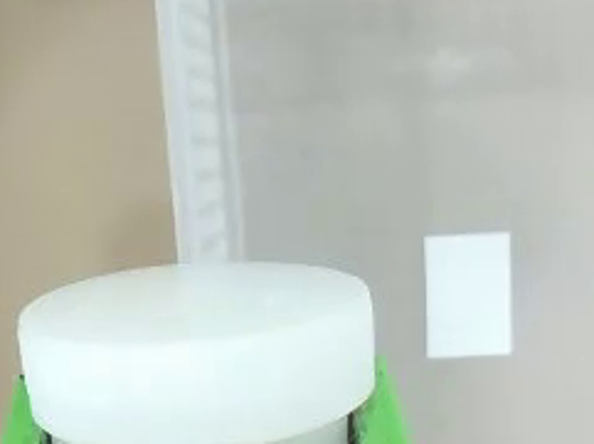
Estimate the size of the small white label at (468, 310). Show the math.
Real size ≈ 5.1 cm
Opposite edges: (468, 235), (468, 356)
Apparent size = 356 − 235 = 121 px
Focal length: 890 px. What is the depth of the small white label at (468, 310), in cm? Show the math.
Distance from the camera = focal length × real size ÷ apparent size = 890 × 5.1 ÷ 121 = 37.5 cm
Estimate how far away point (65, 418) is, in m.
0.12
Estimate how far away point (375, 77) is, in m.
0.35
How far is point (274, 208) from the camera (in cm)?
36.1
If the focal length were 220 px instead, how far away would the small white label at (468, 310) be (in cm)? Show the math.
Distance from the camera = focal length × real size ÷ apparent size = 220 × 5.1 ÷ 121 = 9.3 cm
